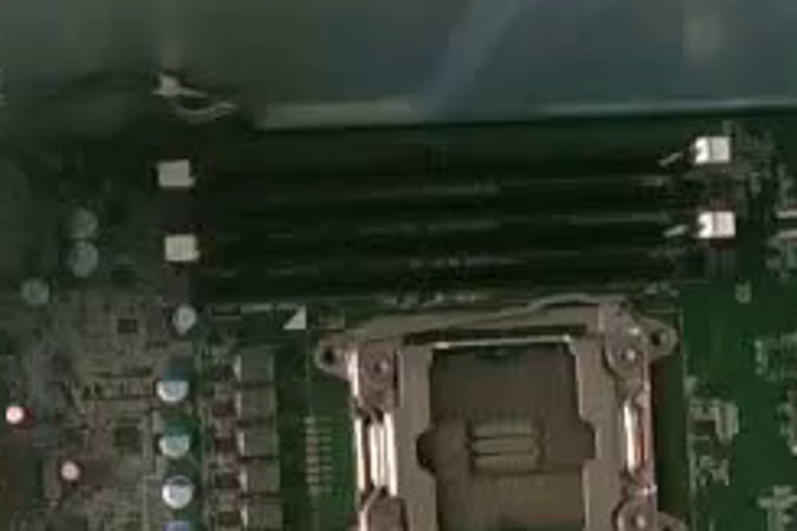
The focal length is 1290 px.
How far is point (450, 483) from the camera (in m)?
0.359
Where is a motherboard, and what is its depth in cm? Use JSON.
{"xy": [414, 464], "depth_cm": 35.5}
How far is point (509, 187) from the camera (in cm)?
36.3
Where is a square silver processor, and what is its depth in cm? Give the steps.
Position in the image: (502, 421)
Edge pixels: (358, 454), (653, 431)
Size in the image = √((653 - 358)² + (454 - 431)²) = 296 px
Physical size ≈ 8.3 cm
Depth = focal length · physical size / size in the image = 1290 · 8.3 / 296 = 36.2 cm
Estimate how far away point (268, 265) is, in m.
0.361
